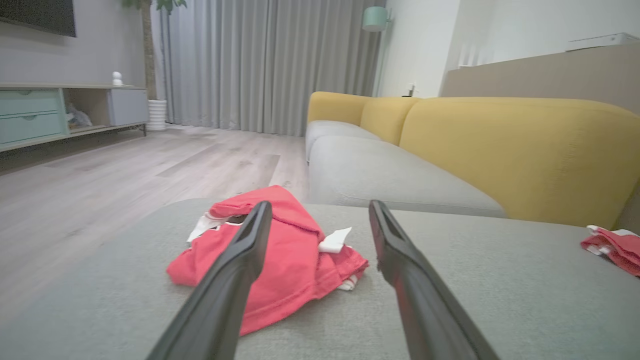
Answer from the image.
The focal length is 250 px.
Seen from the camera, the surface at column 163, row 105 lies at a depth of 275 cm.
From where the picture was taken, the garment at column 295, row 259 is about 24 cm away.
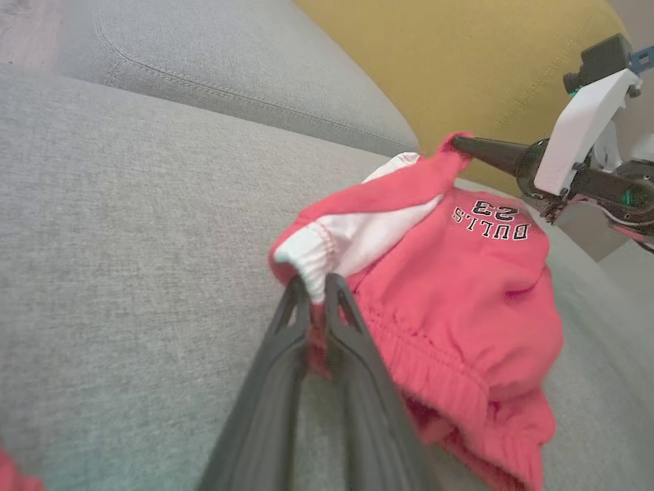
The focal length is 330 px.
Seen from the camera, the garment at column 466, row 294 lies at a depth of 15 cm.
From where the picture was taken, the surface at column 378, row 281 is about 13 cm away.
